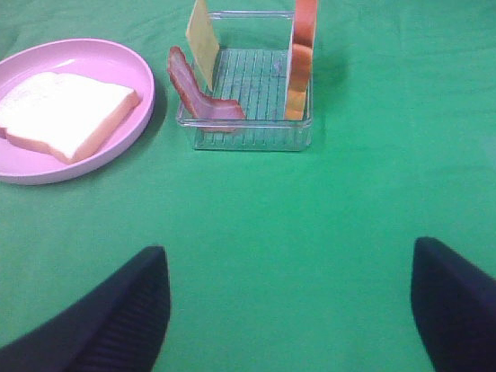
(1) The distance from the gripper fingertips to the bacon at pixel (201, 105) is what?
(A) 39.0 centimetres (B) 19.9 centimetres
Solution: A
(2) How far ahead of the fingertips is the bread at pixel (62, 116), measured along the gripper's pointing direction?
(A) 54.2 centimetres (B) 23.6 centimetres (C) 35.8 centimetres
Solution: C
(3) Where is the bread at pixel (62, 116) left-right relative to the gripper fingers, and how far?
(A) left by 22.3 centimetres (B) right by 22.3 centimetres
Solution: A
